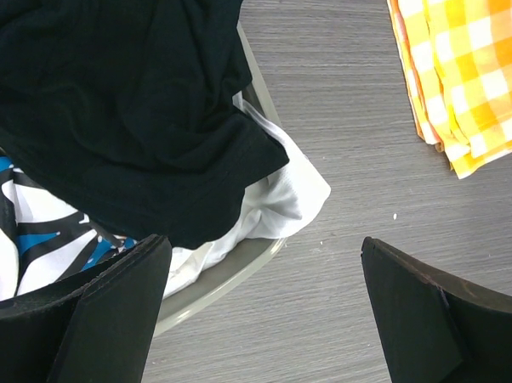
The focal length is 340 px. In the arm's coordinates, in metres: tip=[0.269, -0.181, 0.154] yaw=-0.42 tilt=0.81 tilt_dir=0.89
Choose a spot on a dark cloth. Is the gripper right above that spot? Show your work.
Dark cloth: at (120, 120)
Spot straight below the gripper: (239, 222)
Error right in the picture ≈ -0.068 m
Error up in the picture ≈ 0.062 m
Picture right, in the arm's axes = (cos(yaw), sin(yaw)) = (cos(-0.42), sin(-0.42)) = (0.913, -0.408)
Picture up, in the arm's axes = (-sin(yaw), cos(yaw)) = (0.408, 0.913)
Move = error right × picture right + error up × picture up = -0.068 × (0.913, -0.408) + 0.062 × (0.408, 0.913) = (-0.037, 0.084) m
New position = tip + move = (0.269, -0.181) + (-0.037, 0.084) = (0.232, -0.097) m
Distance to move = √((-0.037)² + 0.084²) = 0.092 m
Lined up (within 0.02 m)? 0.092 ≥ 0.02, so no
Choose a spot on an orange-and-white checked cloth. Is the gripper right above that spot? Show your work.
Orange-and-white checked cloth: at (471, 50)
Spot straight below the gripper: (239, 222)
Error right in the picture ≈ 0.234 m
Error up in the picture ≈ 0.147 m
Picture right, in the arm's axes = (cos(yaw), sin(yaw)) = (cos(-0.42), sin(-0.42)) = (0.913, -0.408)
Picture up, in the arm's axes = (-sin(yaw), cos(yaw)) = (0.408, 0.913)
Move = error right × picture right + error up × picture up = 0.234 × (0.913, -0.408) + 0.147 × (0.408, 0.913) = (0.274, 0.039) m
New position = tip + move = (0.269, -0.181) + (0.274, 0.039) = (0.543, -0.142) m
Distance to move = √(0.274² + 0.039²) = 0.277 m
Lined up (within 0.02 m)? 0.277 ≥ 0.02, so no
